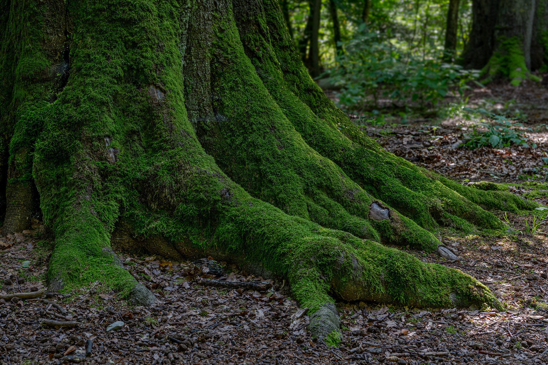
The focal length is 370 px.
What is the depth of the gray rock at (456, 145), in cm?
813.3
